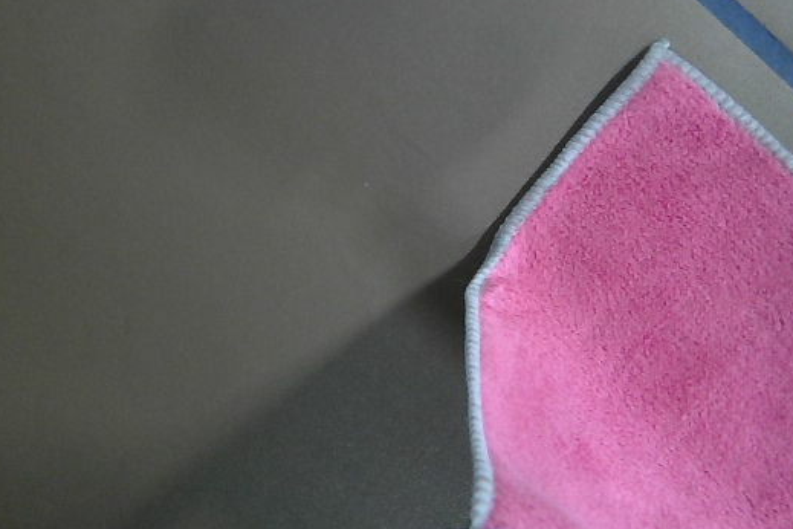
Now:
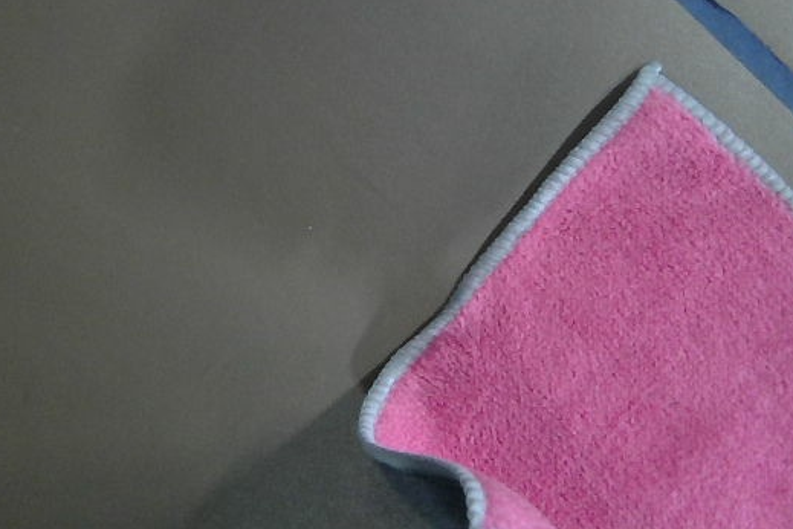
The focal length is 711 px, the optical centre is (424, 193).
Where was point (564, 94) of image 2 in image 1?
[584, 67]
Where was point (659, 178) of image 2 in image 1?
[668, 140]
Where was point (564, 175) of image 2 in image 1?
[585, 137]
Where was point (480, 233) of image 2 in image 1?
[512, 188]
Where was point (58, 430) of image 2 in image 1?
[155, 355]
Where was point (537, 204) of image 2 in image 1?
[562, 162]
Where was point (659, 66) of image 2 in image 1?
[667, 42]
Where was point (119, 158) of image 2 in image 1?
[206, 124]
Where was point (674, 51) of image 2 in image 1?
[680, 29]
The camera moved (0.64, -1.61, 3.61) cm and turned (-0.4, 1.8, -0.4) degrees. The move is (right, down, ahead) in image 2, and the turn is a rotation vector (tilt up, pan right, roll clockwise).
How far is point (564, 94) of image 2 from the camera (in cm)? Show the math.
Same point in image 1: (584, 67)
Lens distortion: small
Corrected for the turn = (584, 67) rotated by (0.4, -1.8, 0.4) degrees = (562, 64)
Shift in y = 64 − 94 = -30 px
Pixels from centre = 64 − 193 = -129 px
Depth = (focal length × move down − pixels from centre × move ahead) / shift = (711 × (-1.61) − (-129) × 3.61) / (-30) = (-1144.71 − (-465.69)) / (-30) = -679.02 / (-30) = 22.6 cm
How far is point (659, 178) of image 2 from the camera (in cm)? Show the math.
Same point in image 1: (668, 140)
Lens distortion: small
Corrected for the turn = (668, 140) rotated by (0.4, -1.8, 0.4) degrees = (644, 137)
Shift in y = 137 − 178 = -41 px
Pixels from centre = 137 − 193 = -56 px
Depth = (focal length × move down − pixels from centre × move ahead) / shift = (711 × (-1.61) − (-56) × 3.61) / (-41) = (-1144.71 − (-202.16)) / (-41) = -942.55 / (-41) = 23.0 cm
